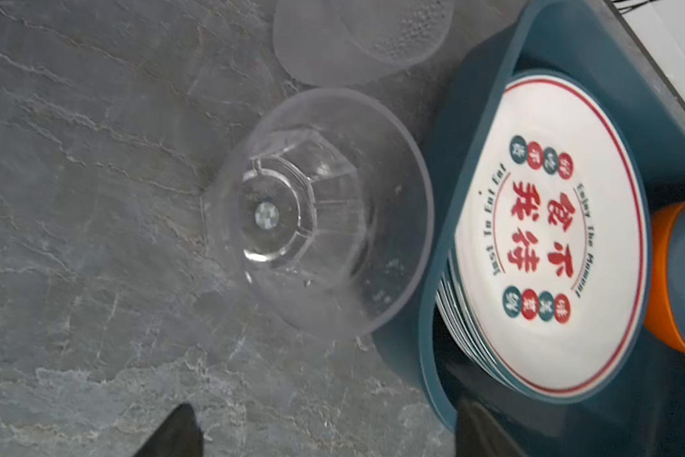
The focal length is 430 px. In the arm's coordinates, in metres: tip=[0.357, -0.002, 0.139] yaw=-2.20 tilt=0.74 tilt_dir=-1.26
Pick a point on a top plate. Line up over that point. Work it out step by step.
Top plate: at (552, 237)
Spot straight below the gripper: (192, 315)
Error right in the picture ≈ 0.238 m
Error up in the picture ≈ 0.033 m
Picture right, in the arm's axes = (cos(yaw), sin(yaw)) = (cos(-2.20), sin(-2.20)) = (-0.589, -0.808)
Picture up, in the arm's axes = (-sin(yaw), cos(yaw)) = (0.808, -0.589)
Move = error right × picture right + error up × picture up = 0.238 × (-0.589, -0.808) + 0.033 × (0.808, -0.589) = (-0.114, -0.212) m
Goal = tip + move = (0.357, -0.002) + (-0.114, -0.212) = (0.243, -0.214) m
Distance to move = √((-0.114)² + (-0.212)²) = 0.241 m
Lined up to begin with (within 0.02 m)? 0.241 ≥ 0.02, so no
